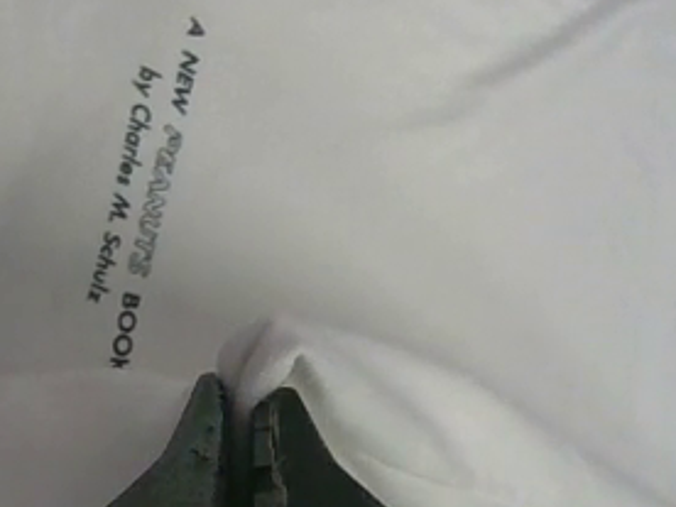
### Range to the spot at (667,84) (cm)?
38.7

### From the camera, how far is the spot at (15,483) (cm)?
20.2

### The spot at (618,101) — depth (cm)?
36.5

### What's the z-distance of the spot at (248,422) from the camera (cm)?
12.9

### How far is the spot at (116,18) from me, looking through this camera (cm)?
22.4

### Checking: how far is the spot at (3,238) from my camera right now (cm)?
20.8

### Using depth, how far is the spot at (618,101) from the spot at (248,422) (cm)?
27.4

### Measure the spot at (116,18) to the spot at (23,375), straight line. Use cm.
8.6

